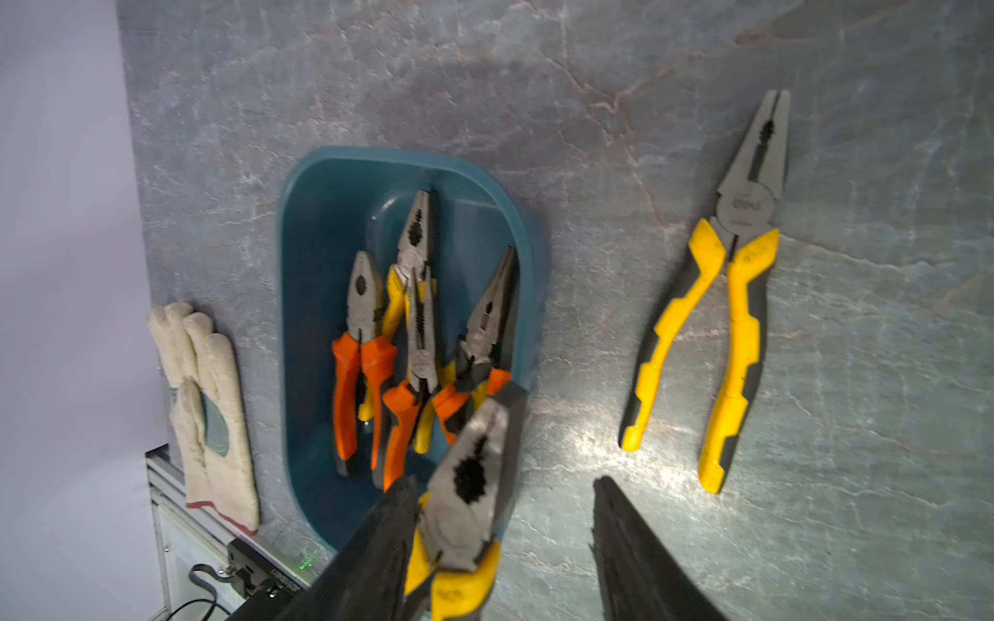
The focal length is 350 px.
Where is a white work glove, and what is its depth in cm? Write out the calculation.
Position in the image: (194, 350)
Endpoints: (182, 302), (230, 521)
Size in pixels = √((230 - 182)² + (521 - 302)²) = 224 px
Real size ≈ 25.0 cm
Distance from the camera = focal length × real size / size in pixels = 350 × 25.0 / 224 = 39.1 cm
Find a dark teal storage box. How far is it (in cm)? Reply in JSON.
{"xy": [350, 188], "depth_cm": 21.9}
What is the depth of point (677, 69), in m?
0.167
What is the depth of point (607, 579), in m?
0.084
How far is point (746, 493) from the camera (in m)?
0.184
